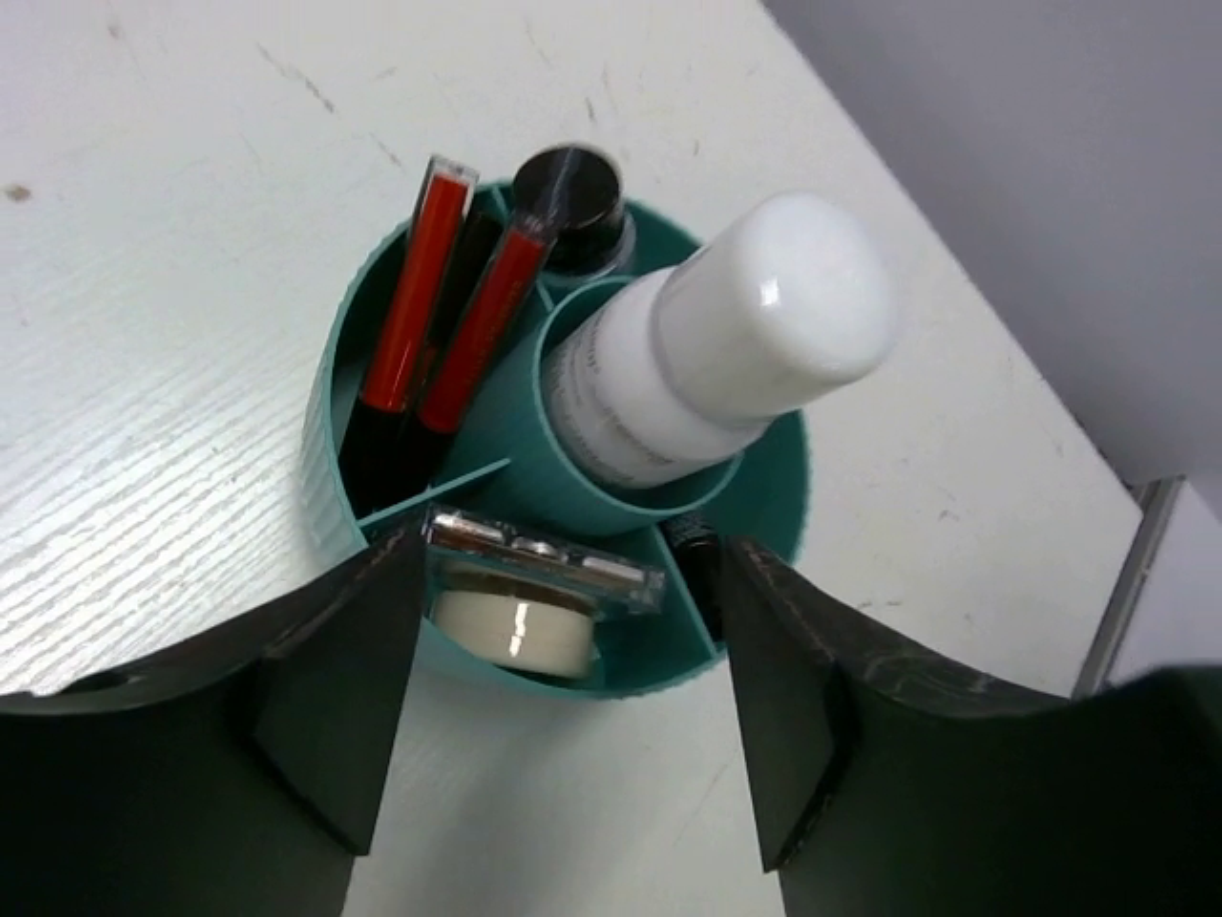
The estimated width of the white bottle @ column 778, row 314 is 4 cm.
